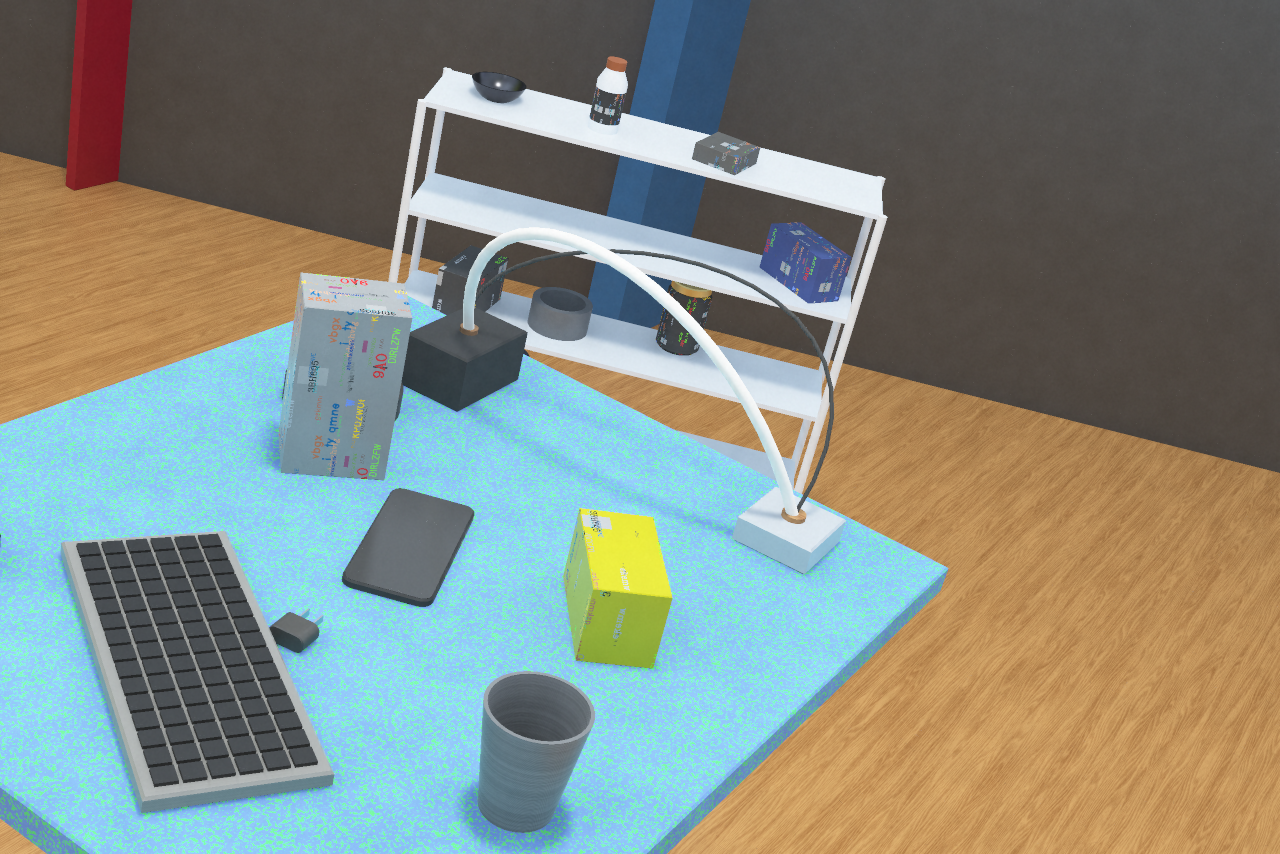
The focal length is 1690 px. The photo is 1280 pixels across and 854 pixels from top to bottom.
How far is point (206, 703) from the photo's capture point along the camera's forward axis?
47.03 inches

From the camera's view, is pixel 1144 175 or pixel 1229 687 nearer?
pixel 1229 687

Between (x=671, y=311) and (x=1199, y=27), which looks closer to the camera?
(x=671, y=311)

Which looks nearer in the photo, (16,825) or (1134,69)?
(16,825)

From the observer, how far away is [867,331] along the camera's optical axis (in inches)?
163.55

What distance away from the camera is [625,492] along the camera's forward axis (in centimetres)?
161.1

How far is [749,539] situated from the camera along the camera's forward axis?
1.57m

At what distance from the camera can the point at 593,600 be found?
4.370 ft

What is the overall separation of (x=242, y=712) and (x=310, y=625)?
116mm

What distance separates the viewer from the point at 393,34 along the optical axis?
3.95 meters

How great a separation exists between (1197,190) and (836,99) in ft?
2.82

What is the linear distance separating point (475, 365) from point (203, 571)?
0.42 metres

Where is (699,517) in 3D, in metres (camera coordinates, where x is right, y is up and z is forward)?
(0.056, -0.086, 1.601)

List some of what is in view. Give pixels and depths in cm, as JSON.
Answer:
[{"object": "charger", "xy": [295, 631], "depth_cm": 128.7}, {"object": "phone", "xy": [409, 547], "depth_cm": 143.5}]

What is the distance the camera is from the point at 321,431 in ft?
4.90

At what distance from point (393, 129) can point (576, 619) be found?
2.87 m

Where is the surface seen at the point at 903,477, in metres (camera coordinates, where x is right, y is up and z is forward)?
(0.582, -0.111, 3.736)

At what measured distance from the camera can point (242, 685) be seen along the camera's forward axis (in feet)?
4.00
